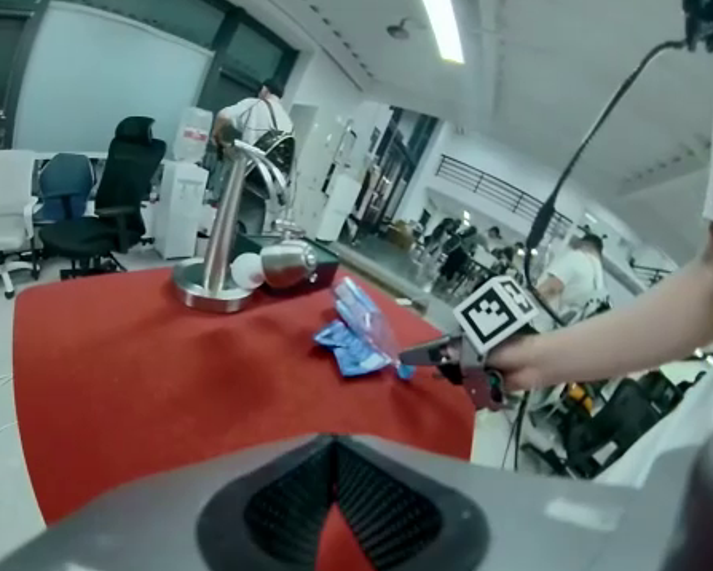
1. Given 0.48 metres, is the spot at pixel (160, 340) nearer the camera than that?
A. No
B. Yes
B
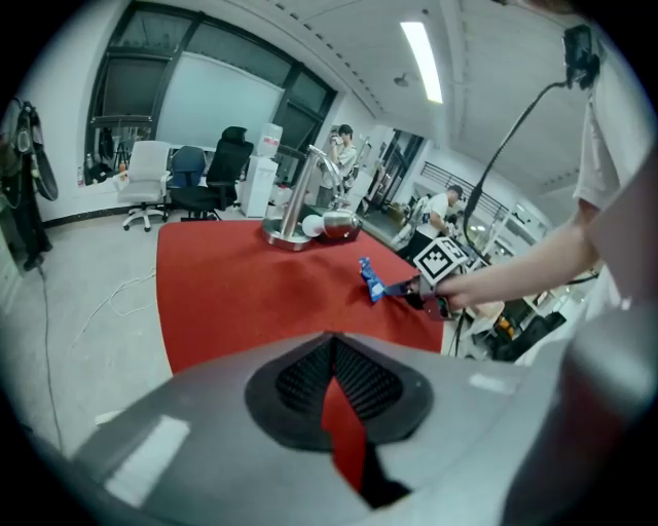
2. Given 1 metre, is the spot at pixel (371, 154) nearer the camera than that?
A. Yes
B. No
B
